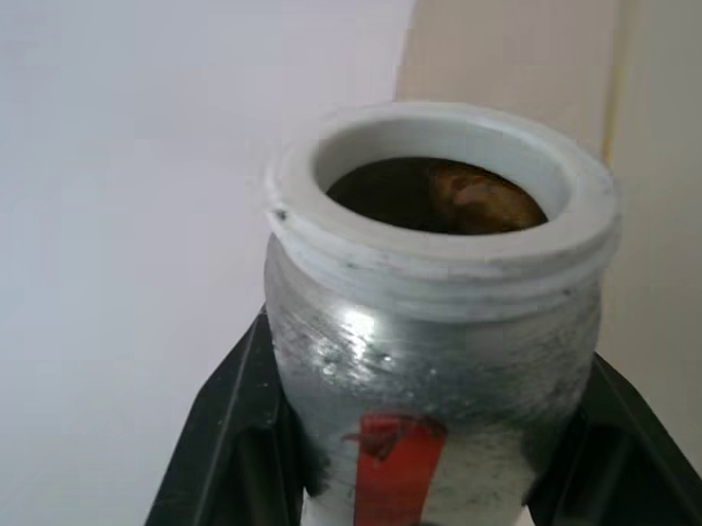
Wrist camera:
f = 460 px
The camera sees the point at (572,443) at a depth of 6 centimetres.
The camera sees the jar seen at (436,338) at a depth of 5 centimetres.
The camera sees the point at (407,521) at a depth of 6 centimetres.
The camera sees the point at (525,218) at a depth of 6 centimetres.
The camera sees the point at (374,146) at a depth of 6 centimetres.
